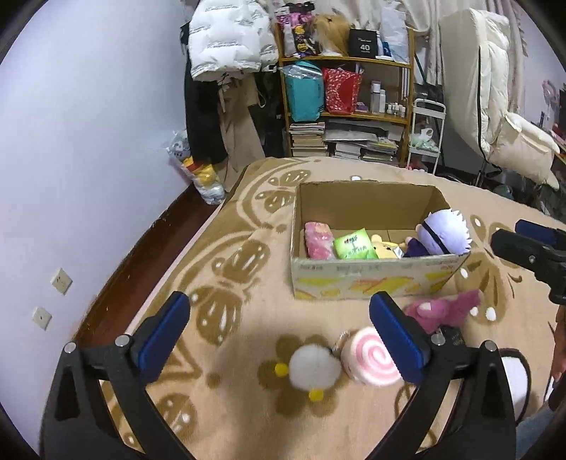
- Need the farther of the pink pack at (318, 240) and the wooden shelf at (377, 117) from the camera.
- the wooden shelf
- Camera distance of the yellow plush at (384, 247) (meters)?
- 0.31m
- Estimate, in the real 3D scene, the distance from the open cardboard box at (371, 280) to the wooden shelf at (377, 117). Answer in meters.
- 1.07m
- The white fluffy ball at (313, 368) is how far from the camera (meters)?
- 0.21m
